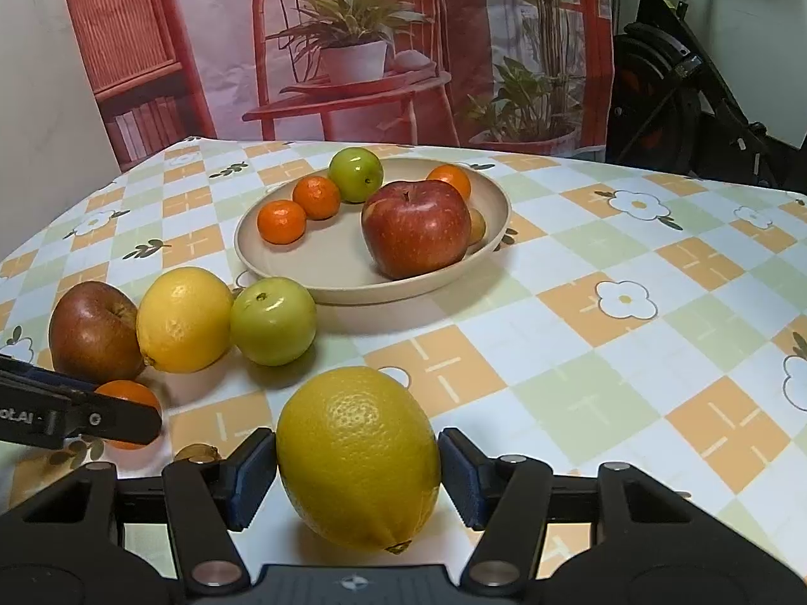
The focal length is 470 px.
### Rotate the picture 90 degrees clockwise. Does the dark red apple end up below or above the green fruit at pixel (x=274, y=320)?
above

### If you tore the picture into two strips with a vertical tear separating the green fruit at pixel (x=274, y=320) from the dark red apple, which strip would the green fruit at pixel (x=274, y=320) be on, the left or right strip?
right

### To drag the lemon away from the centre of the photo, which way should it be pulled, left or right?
left

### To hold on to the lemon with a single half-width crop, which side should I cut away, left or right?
right

